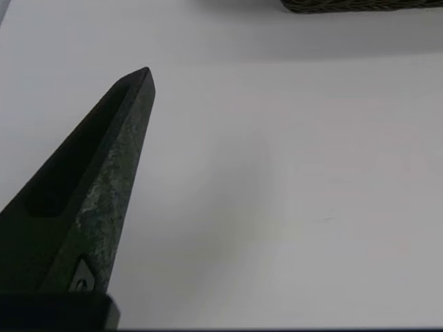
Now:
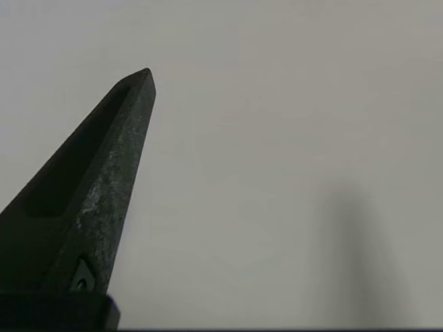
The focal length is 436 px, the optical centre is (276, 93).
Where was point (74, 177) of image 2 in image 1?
on the gripper
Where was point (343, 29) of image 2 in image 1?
[336, 283]
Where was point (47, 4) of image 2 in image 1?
[13, 166]
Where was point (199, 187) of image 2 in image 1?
out of view
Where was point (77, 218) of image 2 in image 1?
on the gripper
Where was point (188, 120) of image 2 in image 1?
out of view
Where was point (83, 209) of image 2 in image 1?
on the gripper
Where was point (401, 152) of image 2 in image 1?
out of view
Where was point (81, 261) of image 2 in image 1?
on the gripper
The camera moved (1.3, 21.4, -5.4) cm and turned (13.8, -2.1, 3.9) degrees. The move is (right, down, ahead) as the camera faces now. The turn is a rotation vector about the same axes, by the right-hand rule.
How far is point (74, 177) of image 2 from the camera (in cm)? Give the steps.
Same point in image 1: it moves with the camera, so can't triangulate
Estimated depth ~ 8.2 cm
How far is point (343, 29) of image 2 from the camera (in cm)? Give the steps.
Same point in image 1: (336, 283)
Lens distortion: small
Without the rotation = (336, 283) rotated by (-13.8, 2.1, -3.9) degrees = (382, 421)
Shift in y = 421 - 29 = 392 px
Pixels from centre = 421 - 93 = 328 px
Depth = (focal length * move down - pixels from centre * move ahead) / shift = (436 * 21.4 - 328 * (-5.4)) / 392 = (9330.4 - (-1771.2)) / 392 = 11101.6 / 392 = 28.3 cm
